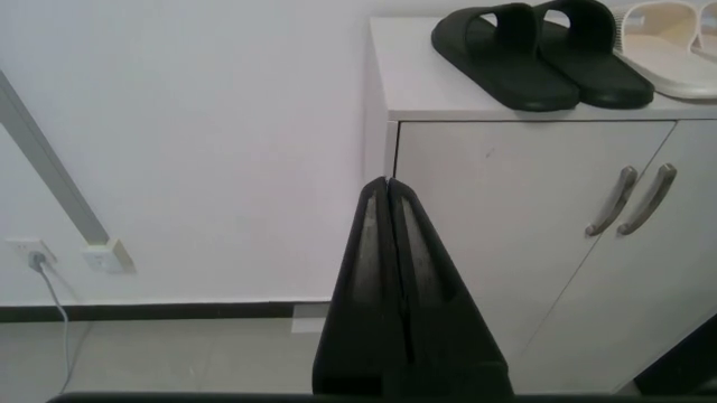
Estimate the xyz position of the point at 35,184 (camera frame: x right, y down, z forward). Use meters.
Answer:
(-0.567, -0.036, 0.649)

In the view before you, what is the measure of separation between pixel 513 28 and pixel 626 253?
293 mm

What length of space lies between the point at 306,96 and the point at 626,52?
40.3 cm

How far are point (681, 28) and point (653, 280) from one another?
0.988 feet

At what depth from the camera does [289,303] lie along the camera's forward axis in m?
0.899

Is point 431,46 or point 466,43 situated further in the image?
point 431,46

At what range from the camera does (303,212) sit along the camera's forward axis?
2.333 feet

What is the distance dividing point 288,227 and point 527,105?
0.541 metres

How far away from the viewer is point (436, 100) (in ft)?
0.978

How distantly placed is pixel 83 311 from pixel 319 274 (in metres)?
0.586

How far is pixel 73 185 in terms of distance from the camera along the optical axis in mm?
652

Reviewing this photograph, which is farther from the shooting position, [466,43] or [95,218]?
[95,218]

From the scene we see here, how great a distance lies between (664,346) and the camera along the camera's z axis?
60.0 centimetres

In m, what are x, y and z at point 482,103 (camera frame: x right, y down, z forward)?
(0.104, -0.082, 0.298)

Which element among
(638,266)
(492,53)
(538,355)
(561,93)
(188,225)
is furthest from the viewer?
(188,225)

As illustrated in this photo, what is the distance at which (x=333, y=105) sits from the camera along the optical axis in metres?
0.574

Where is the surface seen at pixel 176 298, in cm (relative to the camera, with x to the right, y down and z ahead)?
(-42.5, 22.4, 87.2)

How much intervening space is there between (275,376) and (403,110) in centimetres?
76.0

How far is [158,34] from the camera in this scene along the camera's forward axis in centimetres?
50.4

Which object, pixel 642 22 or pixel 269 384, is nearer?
pixel 642 22

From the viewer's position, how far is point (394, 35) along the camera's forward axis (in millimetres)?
425

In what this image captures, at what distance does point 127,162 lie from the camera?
62.8 centimetres

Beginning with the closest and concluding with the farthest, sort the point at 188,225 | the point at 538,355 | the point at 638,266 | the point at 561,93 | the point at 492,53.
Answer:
the point at 561,93, the point at 492,53, the point at 638,266, the point at 538,355, the point at 188,225
